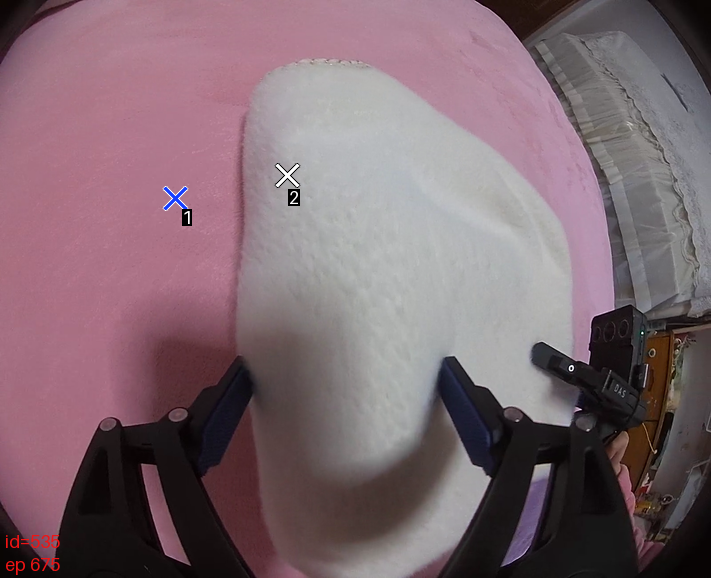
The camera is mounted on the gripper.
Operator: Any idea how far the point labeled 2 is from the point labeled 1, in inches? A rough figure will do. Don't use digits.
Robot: three inches
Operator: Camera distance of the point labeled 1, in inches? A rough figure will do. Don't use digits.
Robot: six inches
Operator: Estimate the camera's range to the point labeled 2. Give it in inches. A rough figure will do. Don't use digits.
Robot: five inches
